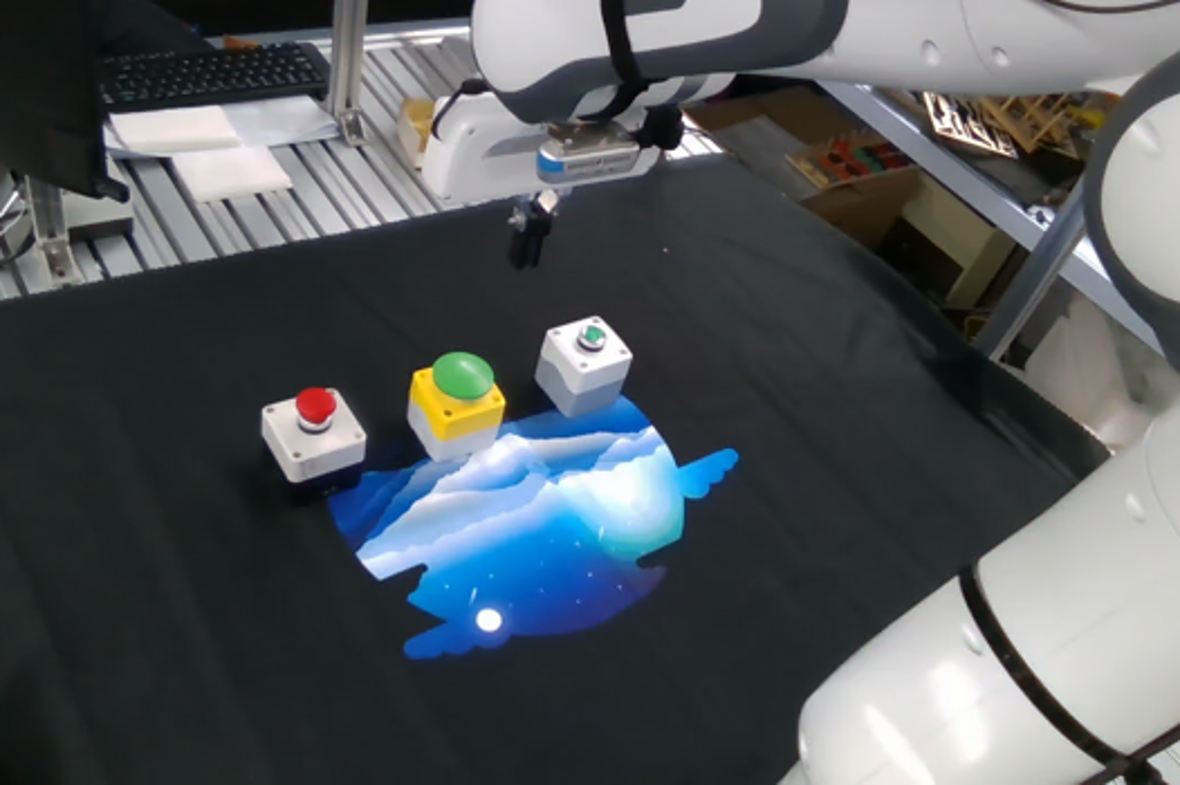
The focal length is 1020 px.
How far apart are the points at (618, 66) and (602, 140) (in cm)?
27.3
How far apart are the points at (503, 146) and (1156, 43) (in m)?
0.47
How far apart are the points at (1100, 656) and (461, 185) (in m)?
0.52
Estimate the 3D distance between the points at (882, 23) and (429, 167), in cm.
39.8
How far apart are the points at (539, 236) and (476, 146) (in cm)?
13.3
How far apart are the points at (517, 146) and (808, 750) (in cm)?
46.7
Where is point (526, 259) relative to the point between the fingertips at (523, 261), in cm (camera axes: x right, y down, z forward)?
0.3, 0.0, -1.5
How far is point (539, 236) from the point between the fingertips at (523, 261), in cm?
3.4
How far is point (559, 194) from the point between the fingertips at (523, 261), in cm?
7.8
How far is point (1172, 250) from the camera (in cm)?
31.7
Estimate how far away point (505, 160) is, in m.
0.76
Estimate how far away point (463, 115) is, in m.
0.72
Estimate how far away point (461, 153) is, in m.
0.73
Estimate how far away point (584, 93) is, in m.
0.58
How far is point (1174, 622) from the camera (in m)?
0.41
